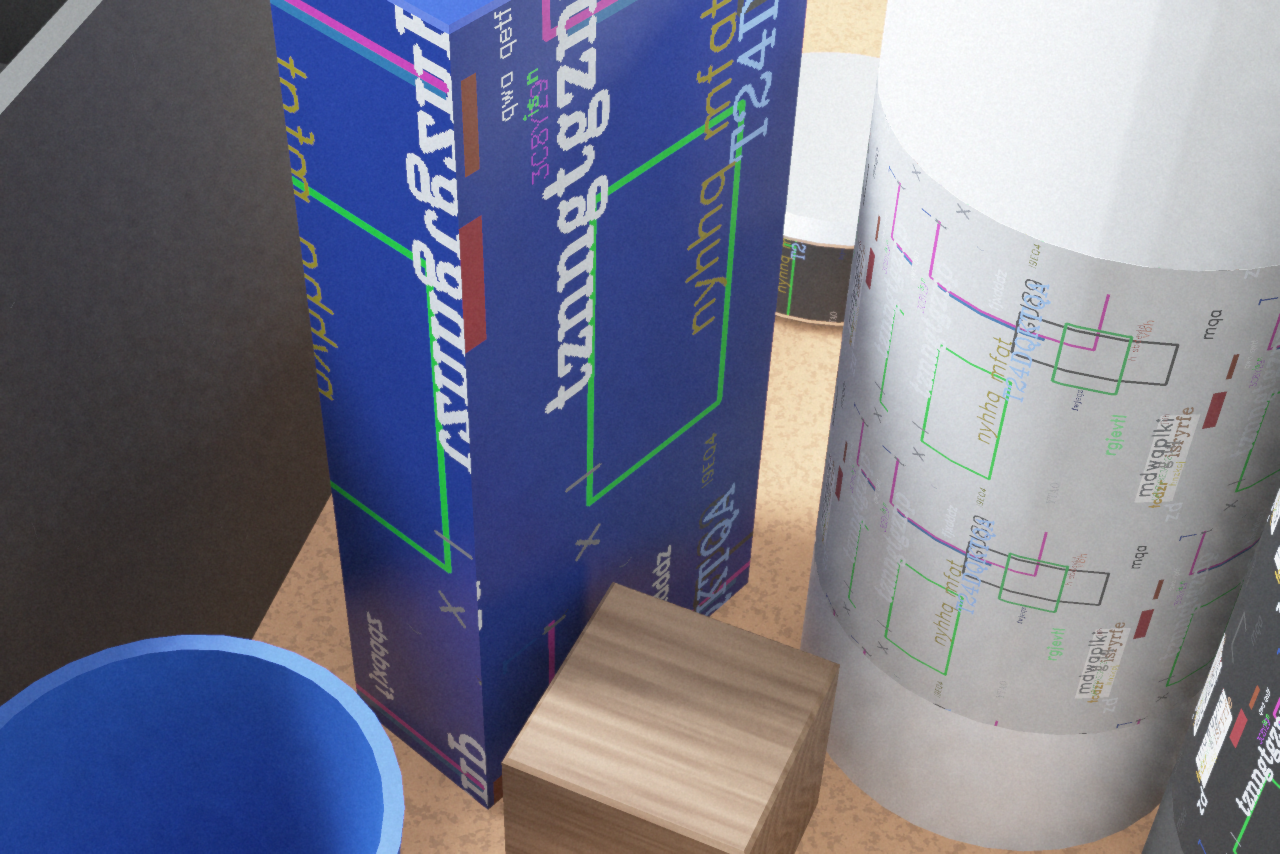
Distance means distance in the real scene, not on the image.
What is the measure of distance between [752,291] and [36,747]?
157 millimetres

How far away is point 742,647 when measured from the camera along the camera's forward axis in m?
0.367

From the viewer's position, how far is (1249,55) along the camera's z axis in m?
0.257

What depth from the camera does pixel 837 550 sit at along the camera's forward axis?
0.374 metres

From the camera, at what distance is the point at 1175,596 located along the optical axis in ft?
1.113

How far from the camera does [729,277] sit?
1.184ft

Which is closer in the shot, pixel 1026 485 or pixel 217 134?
pixel 1026 485

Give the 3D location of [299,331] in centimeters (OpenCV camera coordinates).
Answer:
(-7.4, -2.1, 41.5)

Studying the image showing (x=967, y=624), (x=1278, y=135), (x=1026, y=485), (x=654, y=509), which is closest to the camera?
(x=1278, y=135)

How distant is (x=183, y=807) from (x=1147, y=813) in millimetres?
199

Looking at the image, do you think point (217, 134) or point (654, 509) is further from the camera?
point (654, 509)

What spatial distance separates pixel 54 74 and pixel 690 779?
16.2 centimetres

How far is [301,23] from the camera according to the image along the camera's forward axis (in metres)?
0.287

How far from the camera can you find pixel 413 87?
10.87 inches

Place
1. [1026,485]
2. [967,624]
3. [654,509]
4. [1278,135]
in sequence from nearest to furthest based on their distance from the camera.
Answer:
[1278,135]
[1026,485]
[967,624]
[654,509]

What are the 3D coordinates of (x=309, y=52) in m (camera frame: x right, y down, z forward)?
(-0.050, -0.057, 0.290)

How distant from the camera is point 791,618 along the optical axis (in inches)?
17.12

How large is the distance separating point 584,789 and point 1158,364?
12.6 cm

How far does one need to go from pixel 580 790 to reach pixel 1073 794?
0.104 m

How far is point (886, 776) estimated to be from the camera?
39.2 cm

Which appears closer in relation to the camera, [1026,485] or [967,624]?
[1026,485]

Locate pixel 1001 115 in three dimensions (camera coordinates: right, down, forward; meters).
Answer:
(0.053, -0.046, 0.280)

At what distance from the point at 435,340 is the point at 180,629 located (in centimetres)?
11.1
